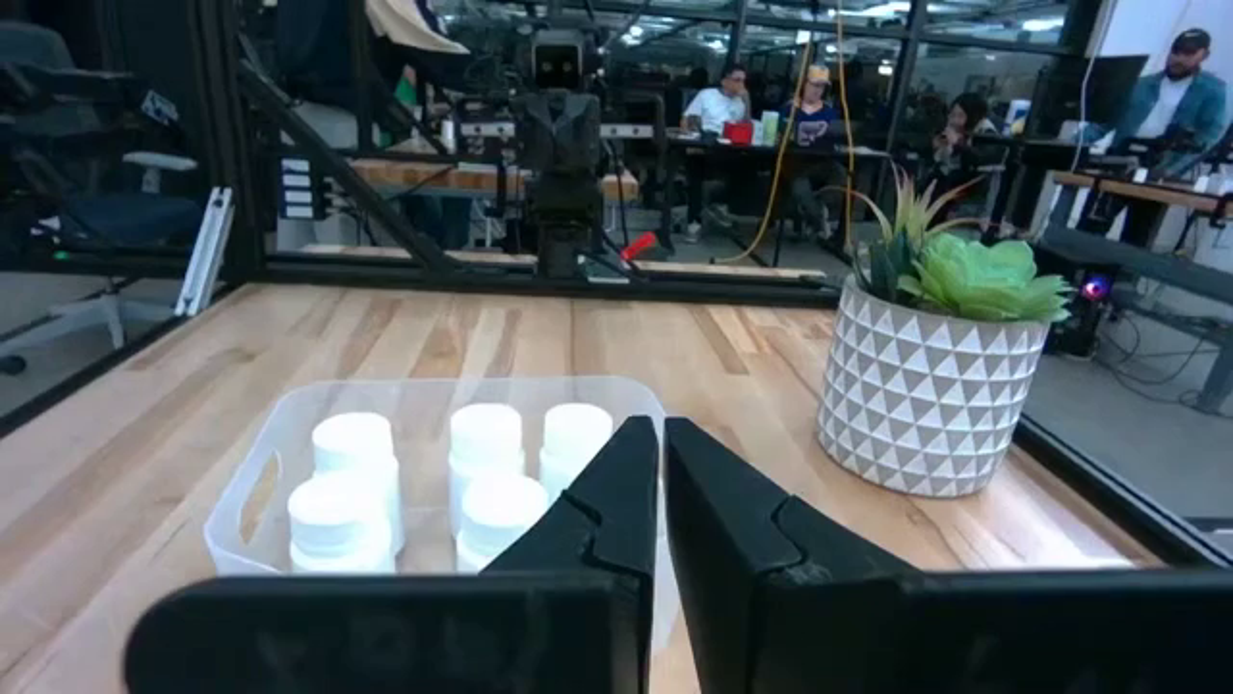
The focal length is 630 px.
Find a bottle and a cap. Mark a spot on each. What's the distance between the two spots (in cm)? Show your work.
Bottle: at (507, 498), depth ≈ 26.4 cm
Cap: at (1191, 39), depth ≈ 326.6 cm
Gap in the image plane ≈ 349.2 cm
Depth gap = 326.6 - 26.4 = 300.2 cm
Total distance = √(gap in the image plane² + depth gap²) = √(349.2² + 300.2²) = 460.5 cm
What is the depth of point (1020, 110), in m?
3.998
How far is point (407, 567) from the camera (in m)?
0.327
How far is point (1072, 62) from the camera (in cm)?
378.8
